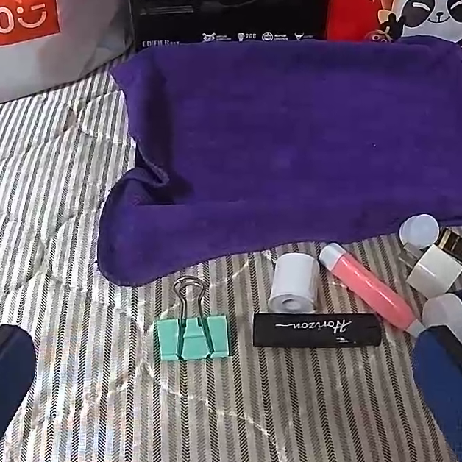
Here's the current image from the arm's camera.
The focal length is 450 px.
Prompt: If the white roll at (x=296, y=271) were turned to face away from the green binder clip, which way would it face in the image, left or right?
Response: right

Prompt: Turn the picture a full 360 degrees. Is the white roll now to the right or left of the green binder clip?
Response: right

